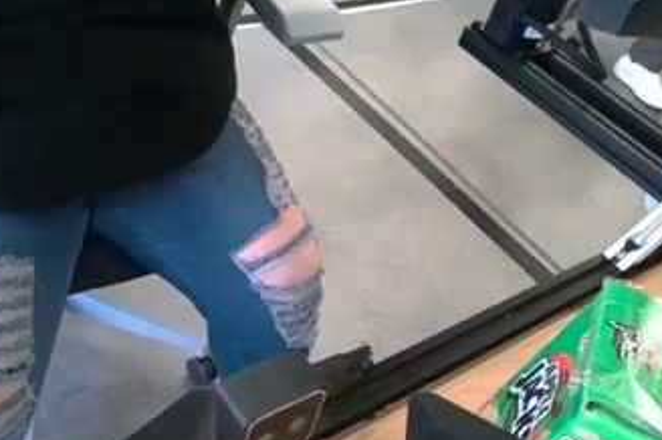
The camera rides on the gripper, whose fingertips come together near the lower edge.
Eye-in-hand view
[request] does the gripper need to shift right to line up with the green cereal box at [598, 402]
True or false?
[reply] True.
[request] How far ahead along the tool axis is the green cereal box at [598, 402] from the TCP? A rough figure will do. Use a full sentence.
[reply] The along-axis distance from the fingertips to the green cereal box at [598, 402] works out to 4 in.
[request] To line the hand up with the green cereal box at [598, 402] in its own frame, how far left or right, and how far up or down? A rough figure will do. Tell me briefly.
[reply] The gripper should go 4 in right and 2 in down.
